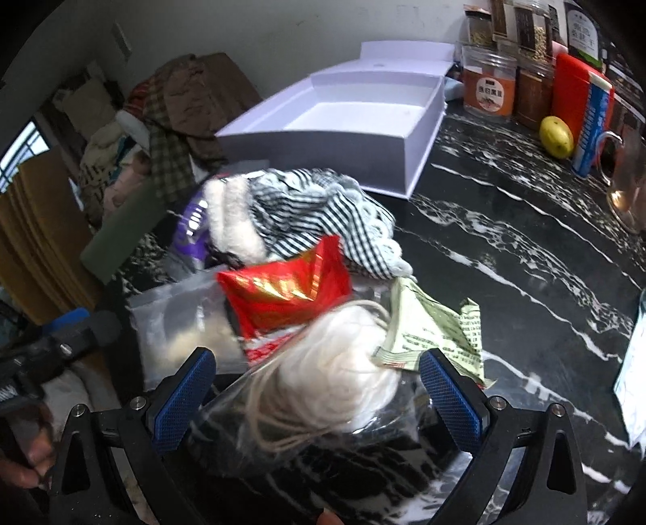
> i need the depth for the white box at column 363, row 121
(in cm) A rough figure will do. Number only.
28
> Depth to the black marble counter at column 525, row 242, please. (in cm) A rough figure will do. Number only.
14
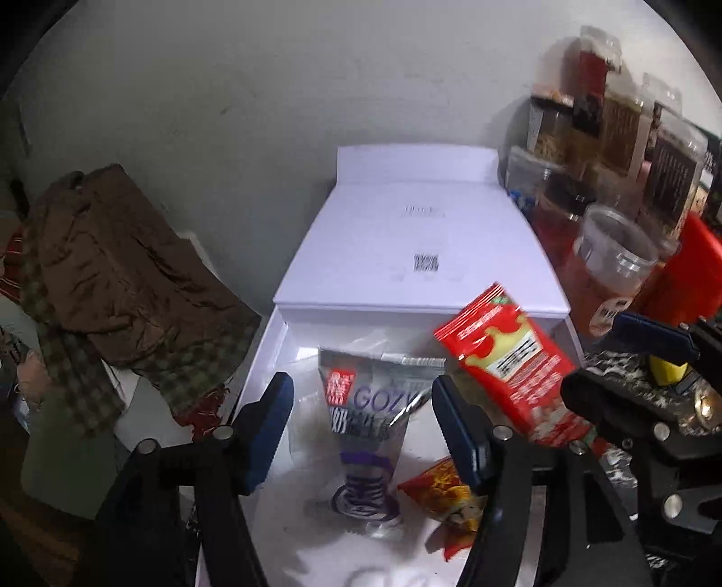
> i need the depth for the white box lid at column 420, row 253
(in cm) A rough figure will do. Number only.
22
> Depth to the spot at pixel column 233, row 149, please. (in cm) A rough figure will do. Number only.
40
